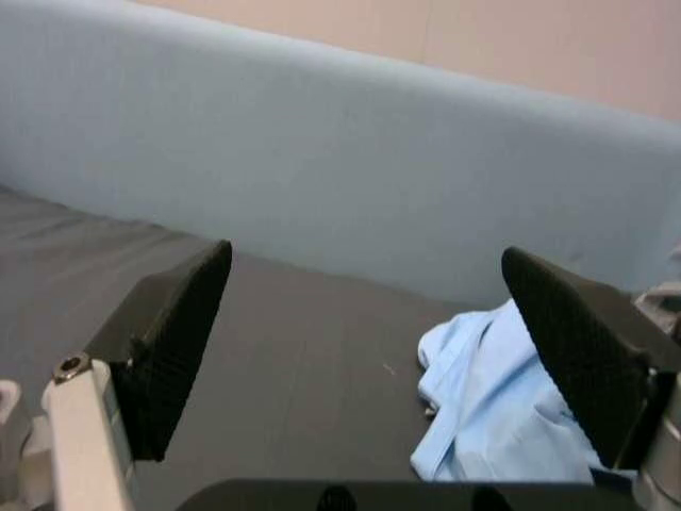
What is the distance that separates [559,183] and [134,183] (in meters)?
0.96

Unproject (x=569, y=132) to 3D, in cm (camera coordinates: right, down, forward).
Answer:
(47.9, -19.3, 70.9)

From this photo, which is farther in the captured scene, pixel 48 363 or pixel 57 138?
pixel 57 138

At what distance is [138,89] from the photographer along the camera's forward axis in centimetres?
77.0

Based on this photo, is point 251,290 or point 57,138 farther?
point 57,138

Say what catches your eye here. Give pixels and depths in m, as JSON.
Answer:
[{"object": "garment", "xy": [490, 410], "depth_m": 0.412}]

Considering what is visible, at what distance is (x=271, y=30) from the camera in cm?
83.1

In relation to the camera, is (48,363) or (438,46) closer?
(48,363)

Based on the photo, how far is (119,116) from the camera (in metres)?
0.79

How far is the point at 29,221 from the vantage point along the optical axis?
2.325 ft

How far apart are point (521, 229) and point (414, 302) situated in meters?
0.27

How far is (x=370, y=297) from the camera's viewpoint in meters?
0.72

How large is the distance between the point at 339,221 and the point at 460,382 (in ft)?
1.38

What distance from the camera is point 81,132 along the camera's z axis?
31.74 inches

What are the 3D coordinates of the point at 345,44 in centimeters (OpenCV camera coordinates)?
(2.0, -38.0, 82.2)

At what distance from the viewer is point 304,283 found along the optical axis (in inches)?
28.02

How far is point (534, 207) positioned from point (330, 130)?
45.9 centimetres

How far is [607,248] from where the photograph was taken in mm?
756
